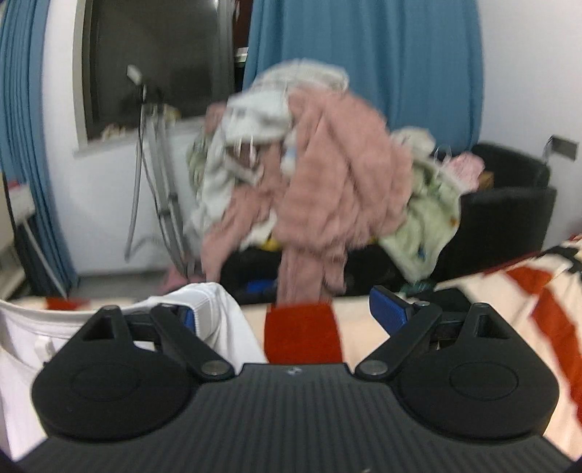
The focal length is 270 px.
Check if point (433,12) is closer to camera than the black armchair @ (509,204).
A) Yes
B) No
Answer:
B)
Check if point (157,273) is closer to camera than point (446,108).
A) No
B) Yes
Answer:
A)
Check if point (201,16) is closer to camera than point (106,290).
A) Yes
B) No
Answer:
A)
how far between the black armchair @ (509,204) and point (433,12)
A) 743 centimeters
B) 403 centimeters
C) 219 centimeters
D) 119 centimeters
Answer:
D)
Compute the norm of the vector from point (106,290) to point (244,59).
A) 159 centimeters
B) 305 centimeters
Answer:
A)
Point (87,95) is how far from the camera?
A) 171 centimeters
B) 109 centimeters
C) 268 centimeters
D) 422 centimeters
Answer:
B)
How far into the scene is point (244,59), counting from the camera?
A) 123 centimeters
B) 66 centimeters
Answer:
A)
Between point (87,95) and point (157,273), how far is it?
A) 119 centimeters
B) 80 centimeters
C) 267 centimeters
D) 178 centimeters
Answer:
A)
